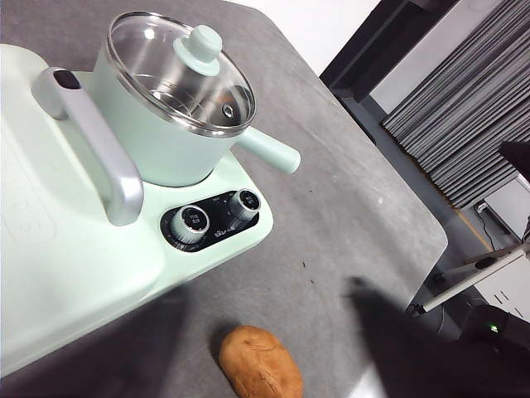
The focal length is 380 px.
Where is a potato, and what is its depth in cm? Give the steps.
Pixel: (261, 361)
Edges: (219, 361), (294, 361)
Size in the image = 294 - 219 = 75 px
Real size: about 7.5 cm
Distance from the camera = focal length * real size / size in the image = 380 * 7.5 / 75 = 38.0 cm
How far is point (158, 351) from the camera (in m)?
0.094
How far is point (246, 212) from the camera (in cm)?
42.0
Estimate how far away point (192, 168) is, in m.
0.386
